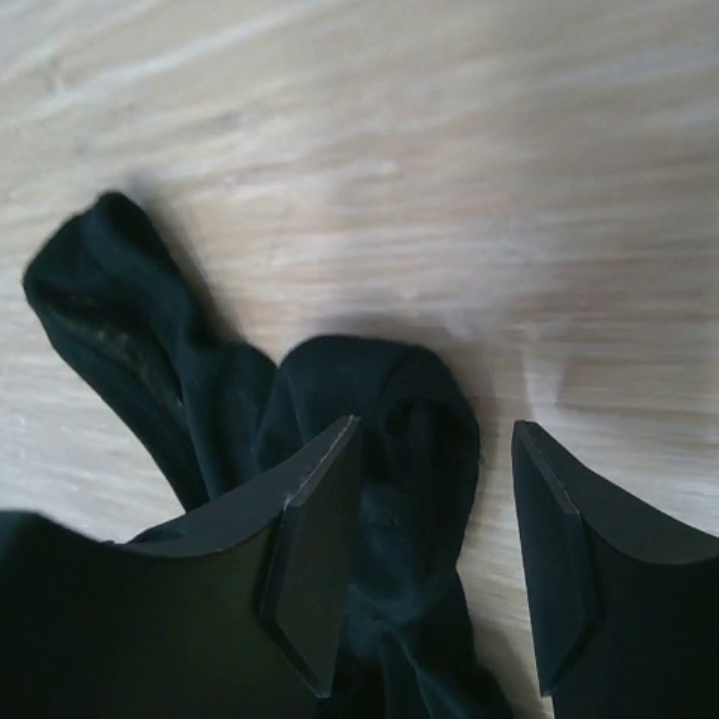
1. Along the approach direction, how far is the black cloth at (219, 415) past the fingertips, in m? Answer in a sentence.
Along the gripper's pointing direction, the black cloth at (219, 415) lies ahead of the fingertips by 0.041 m.
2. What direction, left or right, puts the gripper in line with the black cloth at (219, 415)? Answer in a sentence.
The black cloth at (219, 415) is positioned to the gripper's left.
